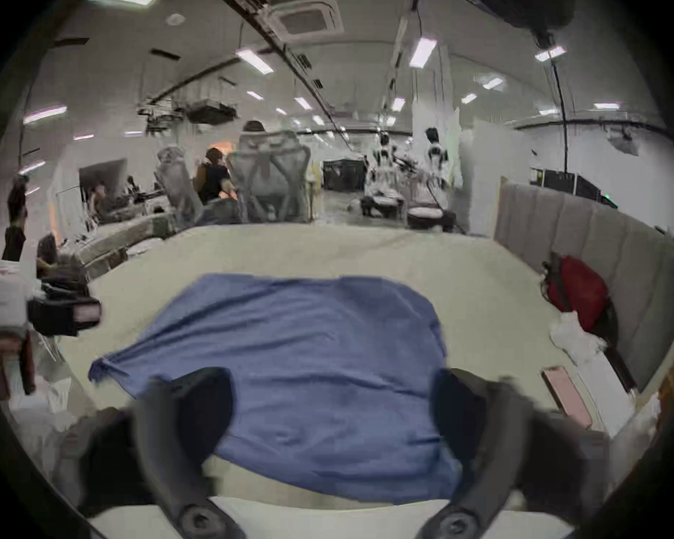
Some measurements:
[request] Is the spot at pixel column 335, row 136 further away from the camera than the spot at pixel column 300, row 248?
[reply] yes
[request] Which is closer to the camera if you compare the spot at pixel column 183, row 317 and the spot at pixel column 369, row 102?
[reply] the spot at pixel column 183, row 317
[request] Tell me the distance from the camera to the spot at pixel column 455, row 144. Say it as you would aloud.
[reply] two hundred seventy centimetres
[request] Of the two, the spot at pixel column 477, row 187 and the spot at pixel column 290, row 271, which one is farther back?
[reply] the spot at pixel column 477, row 187
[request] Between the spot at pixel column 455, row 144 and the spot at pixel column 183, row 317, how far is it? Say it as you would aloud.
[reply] three hundred ninety-six centimetres
